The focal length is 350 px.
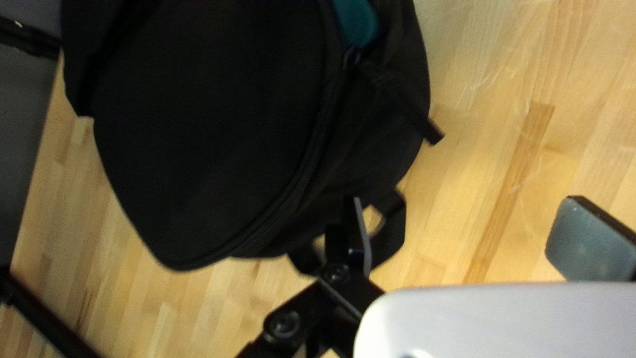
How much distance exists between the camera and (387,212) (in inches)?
12.01

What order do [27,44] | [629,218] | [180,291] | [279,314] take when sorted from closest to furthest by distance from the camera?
[279,314] → [629,218] → [180,291] → [27,44]

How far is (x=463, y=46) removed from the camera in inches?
11.52

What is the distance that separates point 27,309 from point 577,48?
72.4cm

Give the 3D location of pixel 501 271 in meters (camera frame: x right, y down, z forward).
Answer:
(0.145, 0.067, 0.274)

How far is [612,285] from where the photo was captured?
82mm

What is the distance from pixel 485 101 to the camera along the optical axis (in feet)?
0.932

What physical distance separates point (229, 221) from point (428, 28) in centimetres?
23.5

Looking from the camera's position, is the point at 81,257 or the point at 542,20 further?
the point at 81,257

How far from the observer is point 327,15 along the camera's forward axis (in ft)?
0.668

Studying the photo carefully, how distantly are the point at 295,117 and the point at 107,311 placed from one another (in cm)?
42.2

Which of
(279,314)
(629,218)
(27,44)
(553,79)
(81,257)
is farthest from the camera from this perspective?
(27,44)

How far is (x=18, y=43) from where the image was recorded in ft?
1.969

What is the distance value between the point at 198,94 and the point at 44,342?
51.4 cm

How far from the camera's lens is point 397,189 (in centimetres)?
30.9

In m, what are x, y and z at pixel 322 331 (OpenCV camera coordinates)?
(0.002, 0.041, 0.099)

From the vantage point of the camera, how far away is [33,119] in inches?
25.92

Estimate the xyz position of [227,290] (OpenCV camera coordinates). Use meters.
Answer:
(-0.097, 0.114, 0.385)

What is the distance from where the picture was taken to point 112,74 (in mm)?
306

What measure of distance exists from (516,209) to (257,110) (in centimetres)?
21.0

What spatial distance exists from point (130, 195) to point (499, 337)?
0.305 metres

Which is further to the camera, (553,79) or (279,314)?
(553,79)

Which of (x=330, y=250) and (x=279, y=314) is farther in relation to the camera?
(x=330, y=250)
